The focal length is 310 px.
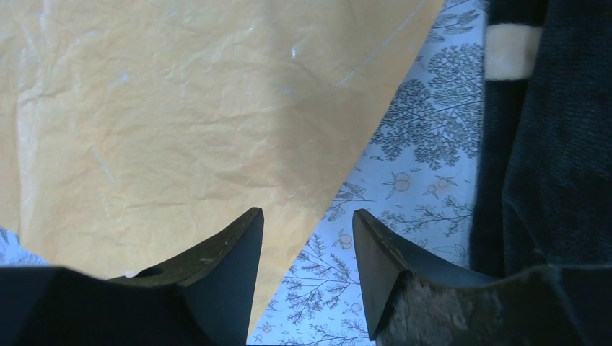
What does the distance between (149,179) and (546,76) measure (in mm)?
307

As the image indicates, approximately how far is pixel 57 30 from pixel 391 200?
0.31 meters

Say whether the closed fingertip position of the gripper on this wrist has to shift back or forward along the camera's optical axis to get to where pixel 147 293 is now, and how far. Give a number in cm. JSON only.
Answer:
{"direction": "back", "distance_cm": 10.5}

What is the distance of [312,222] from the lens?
267mm

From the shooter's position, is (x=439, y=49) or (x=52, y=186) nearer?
(x=439, y=49)

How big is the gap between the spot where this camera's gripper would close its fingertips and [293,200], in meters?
0.12

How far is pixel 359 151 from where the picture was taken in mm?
242

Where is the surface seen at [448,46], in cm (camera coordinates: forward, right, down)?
(20.9, 9.4, -8.8)

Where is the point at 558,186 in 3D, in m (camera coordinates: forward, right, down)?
(0.173, 0.140, 0.005)

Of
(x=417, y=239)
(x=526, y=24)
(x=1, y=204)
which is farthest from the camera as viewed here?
(x=1, y=204)

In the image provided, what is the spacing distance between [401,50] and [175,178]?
0.21 m

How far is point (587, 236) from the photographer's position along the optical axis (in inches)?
6.43

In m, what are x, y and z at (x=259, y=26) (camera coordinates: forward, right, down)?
(0.229, -0.036, -0.111)

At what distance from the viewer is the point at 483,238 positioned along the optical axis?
236mm

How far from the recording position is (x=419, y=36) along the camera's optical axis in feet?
0.69

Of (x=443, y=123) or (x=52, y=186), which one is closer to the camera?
(x=443, y=123)

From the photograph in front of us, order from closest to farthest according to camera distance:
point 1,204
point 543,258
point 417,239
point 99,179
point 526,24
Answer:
point 526,24 < point 543,258 < point 417,239 < point 99,179 < point 1,204

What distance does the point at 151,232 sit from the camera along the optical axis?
30.3 centimetres

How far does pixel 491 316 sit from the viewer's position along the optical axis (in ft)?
0.14

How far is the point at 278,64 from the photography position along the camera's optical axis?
23.4 cm

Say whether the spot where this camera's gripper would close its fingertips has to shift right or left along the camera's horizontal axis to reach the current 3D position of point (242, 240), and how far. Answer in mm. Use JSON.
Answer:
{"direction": "left", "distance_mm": 21}

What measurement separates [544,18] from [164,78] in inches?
10.44

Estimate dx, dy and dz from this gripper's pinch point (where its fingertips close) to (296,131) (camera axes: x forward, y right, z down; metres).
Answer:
(0.097, -0.009, -0.054)

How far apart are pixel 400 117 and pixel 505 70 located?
0.232 feet

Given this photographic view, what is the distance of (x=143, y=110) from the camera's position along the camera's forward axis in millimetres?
267

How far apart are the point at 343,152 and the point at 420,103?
66 mm

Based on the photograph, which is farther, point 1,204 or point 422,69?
point 1,204
